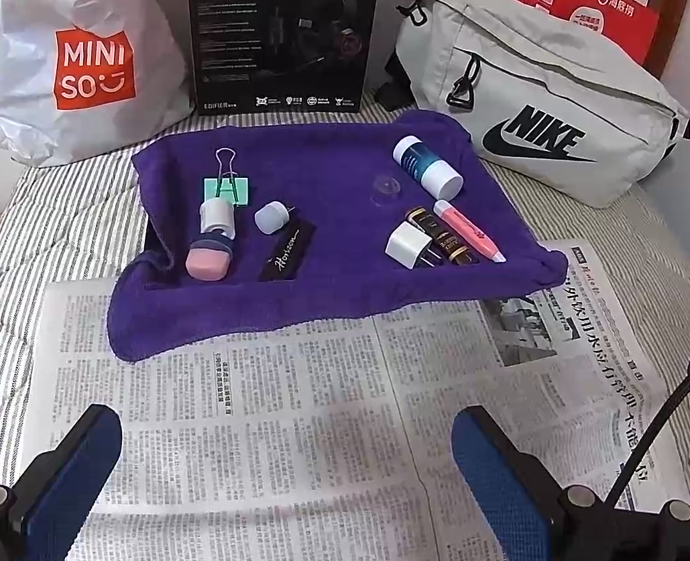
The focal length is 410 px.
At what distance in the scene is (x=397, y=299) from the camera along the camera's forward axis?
318mm

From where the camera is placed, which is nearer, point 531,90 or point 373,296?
point 373,296

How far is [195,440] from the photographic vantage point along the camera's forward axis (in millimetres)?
240

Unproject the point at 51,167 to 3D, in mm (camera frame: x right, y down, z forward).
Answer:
(-348, -142, 391)

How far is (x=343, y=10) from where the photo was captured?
397 millimetres

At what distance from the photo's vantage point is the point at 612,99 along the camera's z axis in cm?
38.7

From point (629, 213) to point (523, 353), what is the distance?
0.36 m

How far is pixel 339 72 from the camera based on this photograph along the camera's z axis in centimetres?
46.5

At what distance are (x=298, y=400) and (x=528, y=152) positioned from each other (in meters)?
0.39

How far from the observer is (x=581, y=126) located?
0.41m

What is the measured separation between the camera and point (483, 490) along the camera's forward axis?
90mm

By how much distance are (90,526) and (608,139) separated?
0.62 m

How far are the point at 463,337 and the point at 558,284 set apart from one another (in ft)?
0.44

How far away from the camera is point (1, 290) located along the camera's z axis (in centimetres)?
28.2

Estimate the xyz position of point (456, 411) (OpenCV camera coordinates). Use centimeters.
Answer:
(8.3, 9.4, 28.2)

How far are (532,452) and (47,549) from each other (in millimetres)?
296

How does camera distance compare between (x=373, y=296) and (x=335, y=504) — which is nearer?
(x=335, y=504)

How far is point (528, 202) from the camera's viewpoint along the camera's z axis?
0.45m

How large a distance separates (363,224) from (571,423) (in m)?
0.25

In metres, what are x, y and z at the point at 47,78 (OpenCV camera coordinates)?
(-0.293, -0.212, 0.300)

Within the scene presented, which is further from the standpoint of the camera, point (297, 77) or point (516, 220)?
point (297, 77)

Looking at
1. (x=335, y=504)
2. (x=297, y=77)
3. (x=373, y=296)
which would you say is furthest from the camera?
(x=297, y=77)

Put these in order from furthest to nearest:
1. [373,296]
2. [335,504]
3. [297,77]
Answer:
[297,77] → [373,296] → [335,504]
